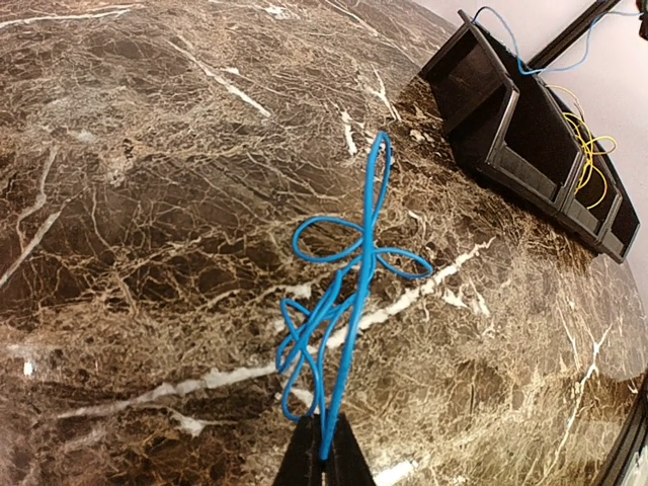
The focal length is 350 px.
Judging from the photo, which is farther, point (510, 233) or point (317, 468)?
point (510, 233)

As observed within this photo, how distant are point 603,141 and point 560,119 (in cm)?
55.1

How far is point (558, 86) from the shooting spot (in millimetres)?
674

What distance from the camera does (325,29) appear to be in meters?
0.269

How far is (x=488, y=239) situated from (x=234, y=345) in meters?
0.199

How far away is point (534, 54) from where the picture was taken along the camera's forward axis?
67.8cm

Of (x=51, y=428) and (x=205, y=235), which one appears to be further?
(x=205, y=235)

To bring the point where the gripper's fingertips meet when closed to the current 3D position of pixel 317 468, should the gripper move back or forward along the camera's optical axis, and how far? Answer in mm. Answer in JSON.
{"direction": "back", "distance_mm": 24}

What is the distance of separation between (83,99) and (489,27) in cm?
78.6

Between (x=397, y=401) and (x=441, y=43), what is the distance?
0.482 m

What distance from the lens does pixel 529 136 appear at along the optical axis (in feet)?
0.986

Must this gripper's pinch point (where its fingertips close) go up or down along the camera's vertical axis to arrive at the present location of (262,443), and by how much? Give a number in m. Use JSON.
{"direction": "down", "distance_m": 0.018}

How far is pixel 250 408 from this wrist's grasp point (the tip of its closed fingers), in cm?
3.5

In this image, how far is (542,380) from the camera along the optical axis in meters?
0.202

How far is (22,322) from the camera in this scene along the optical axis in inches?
3.48

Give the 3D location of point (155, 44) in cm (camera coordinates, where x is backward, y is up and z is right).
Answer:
(-17.1, 12.1, -9.7)

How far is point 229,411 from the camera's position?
111 mm

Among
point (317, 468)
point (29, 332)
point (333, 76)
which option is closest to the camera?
point (317, 468)

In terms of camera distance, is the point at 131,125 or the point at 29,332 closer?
the point at 29,332

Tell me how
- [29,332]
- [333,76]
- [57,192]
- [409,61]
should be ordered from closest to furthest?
[29,332] → [57,192] → [333,76] → [409,61]

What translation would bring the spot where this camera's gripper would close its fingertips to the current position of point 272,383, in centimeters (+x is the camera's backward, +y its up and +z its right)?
(-3.1, 0.2, -1.9)

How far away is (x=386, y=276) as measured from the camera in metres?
0.173

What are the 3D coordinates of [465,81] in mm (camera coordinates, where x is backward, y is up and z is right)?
(-261, 142, 130)

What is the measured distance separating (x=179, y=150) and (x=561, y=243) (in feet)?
1.232

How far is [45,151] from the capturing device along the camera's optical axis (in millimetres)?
116

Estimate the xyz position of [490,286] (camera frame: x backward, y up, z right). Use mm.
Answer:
(-214, -28, 118)

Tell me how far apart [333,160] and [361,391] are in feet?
0.403
